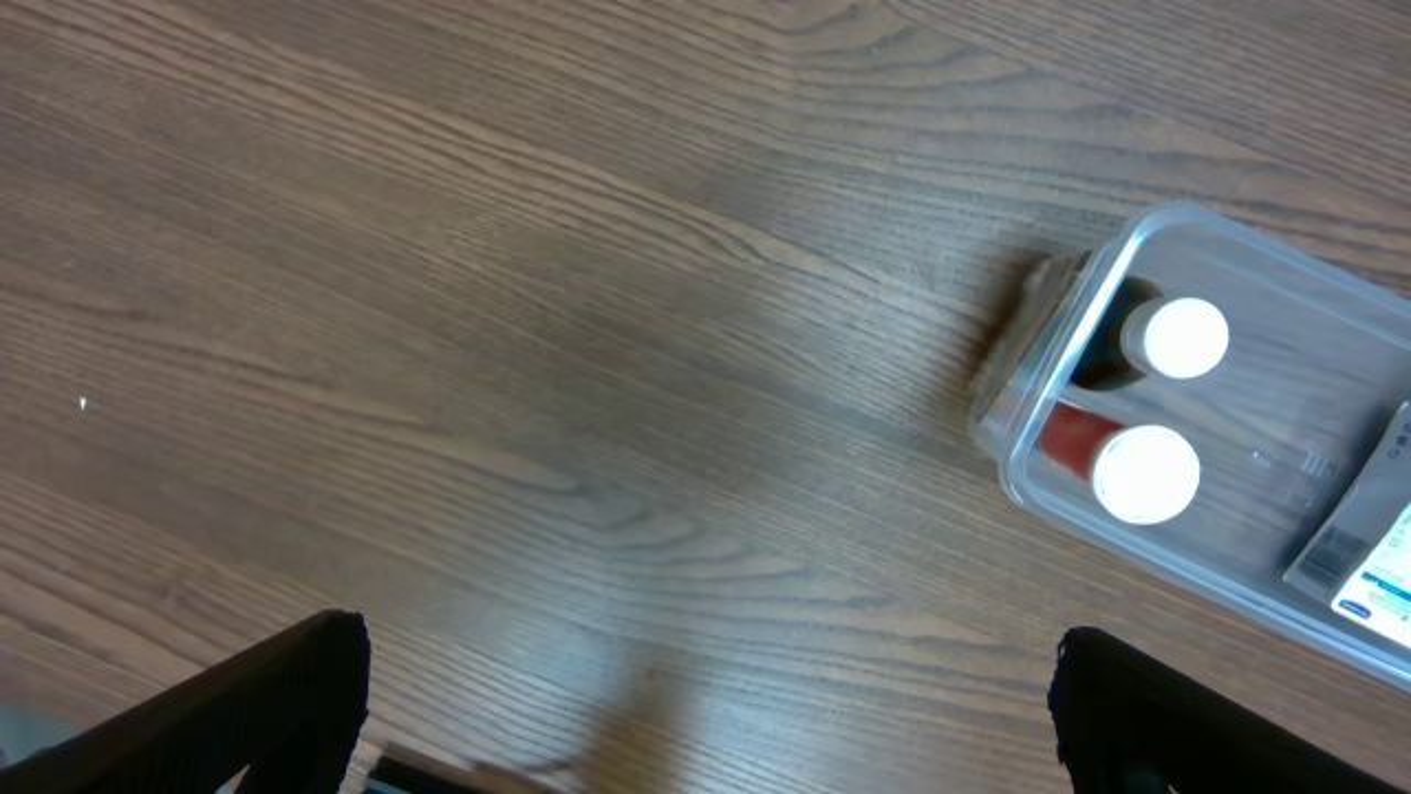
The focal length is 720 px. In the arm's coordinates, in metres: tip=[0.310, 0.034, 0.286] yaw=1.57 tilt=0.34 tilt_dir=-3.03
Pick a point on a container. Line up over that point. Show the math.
Container: pixel (1282, 417)
Where the gripper would land: (728, 398)
Error right in the image ≈ 0.291 m
Error up in the image ≈ -0.007 m
Image right, in the arm's axes = (cos(yaw), sin(yaw)) = (cos(1.57), sin(1.57)) = (0.001, 1.000)
Image up, in the arm's axes = (-sin(yaw), cos(yaw)) = (-1.000, 0.001)
Move = error right × image right + error up × image up = 0.291 × (0.001, 1.000) + (-0.007) × (-1.000, 0.001) = (0.007, 0.291) m
Target = tip + move = (0.310, 0.034) + (0.007, 0.291) = (0.317, 0.325) m
Distance to move = √(0.007² + 0.291²) = 0.291 m
Lined up before moving (within 0.02 m)? 0.291 ≥ 0.02, so no
